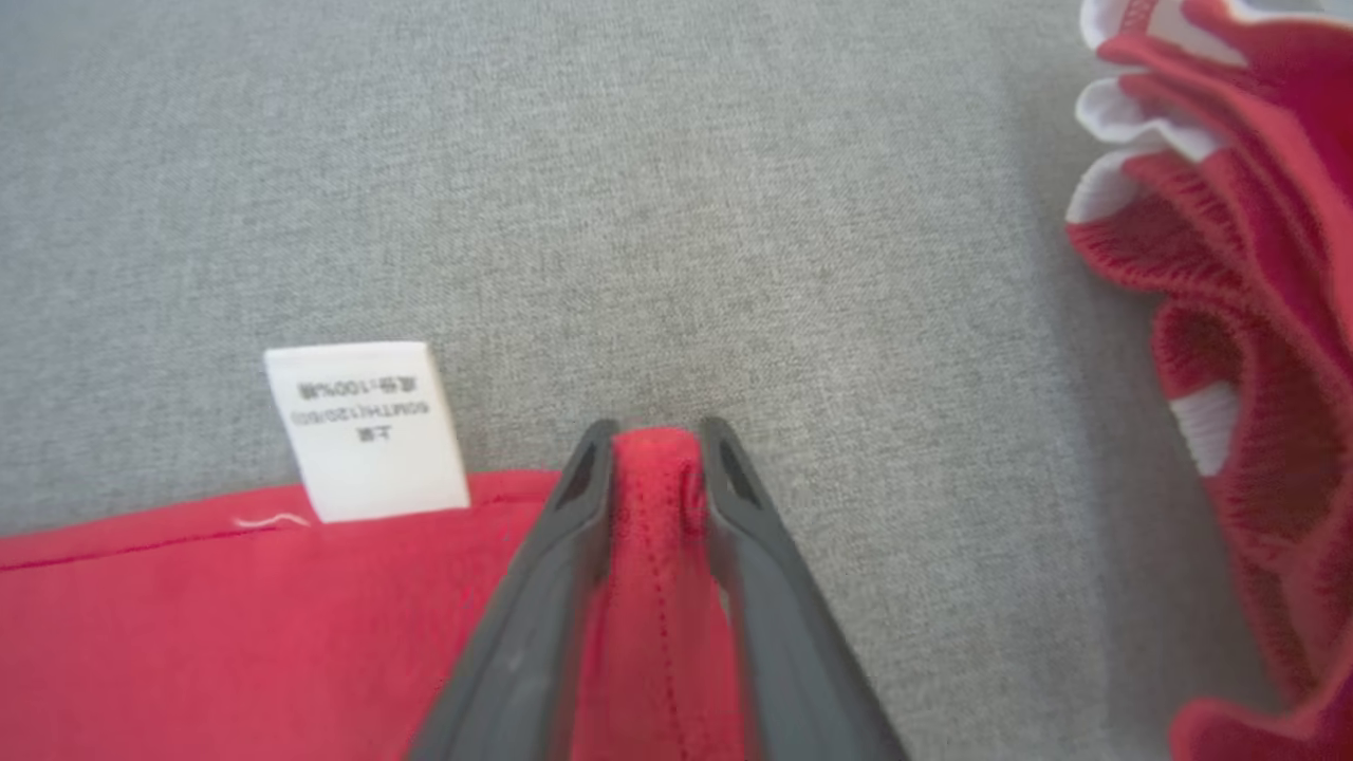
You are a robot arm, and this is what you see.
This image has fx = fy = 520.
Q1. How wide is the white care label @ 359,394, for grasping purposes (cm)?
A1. 2.7 centimeters.

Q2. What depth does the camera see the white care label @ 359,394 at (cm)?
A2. 8.3 centimeters.

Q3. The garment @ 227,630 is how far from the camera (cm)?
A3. 9.6 centimeters.

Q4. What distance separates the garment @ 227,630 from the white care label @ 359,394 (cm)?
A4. 5.8 centimeters.

